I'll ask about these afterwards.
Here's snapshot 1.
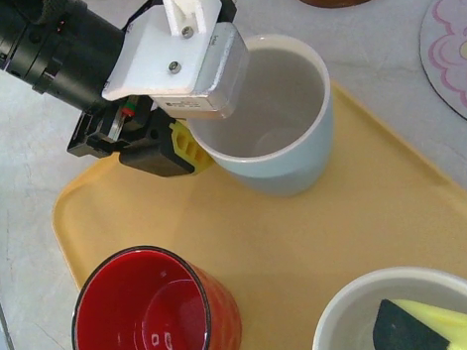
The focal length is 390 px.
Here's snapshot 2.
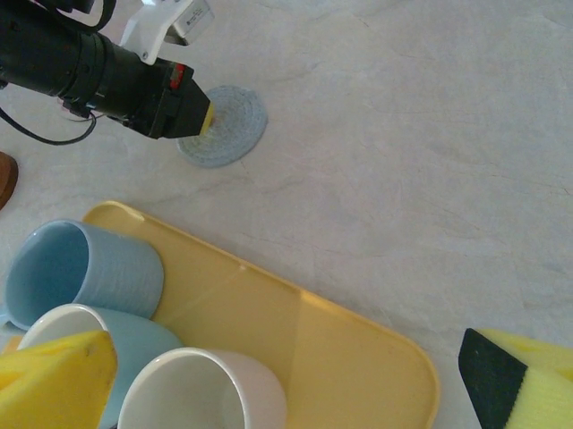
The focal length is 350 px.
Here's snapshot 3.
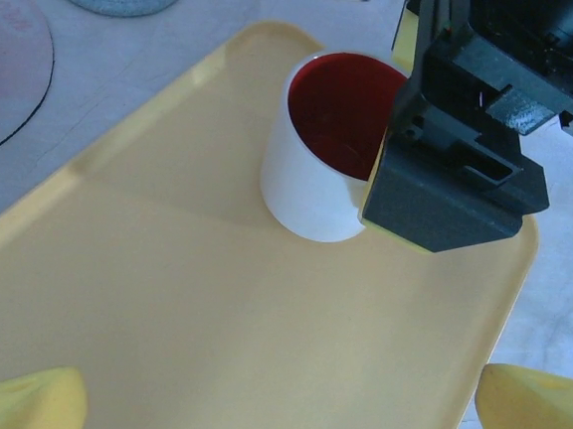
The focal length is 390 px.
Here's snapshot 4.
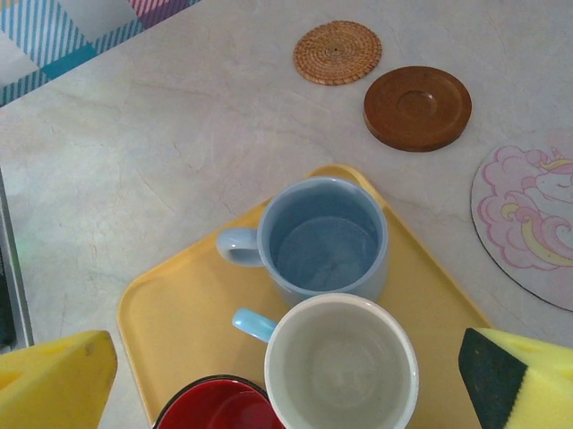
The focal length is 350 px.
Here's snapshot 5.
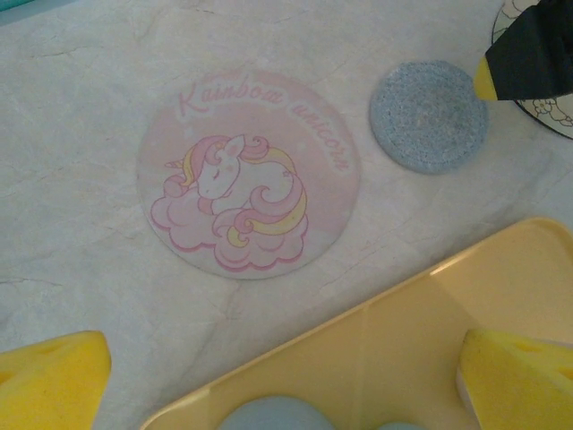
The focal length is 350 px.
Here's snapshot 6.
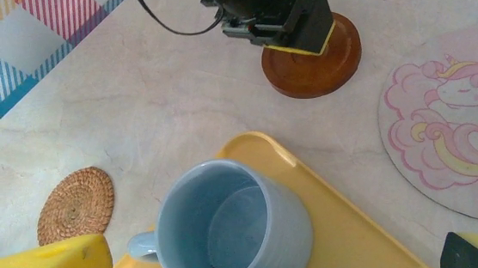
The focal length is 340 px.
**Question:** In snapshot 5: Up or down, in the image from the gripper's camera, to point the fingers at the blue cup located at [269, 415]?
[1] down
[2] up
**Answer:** 1

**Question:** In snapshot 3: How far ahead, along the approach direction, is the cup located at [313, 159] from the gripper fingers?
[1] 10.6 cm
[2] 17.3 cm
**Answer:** 1

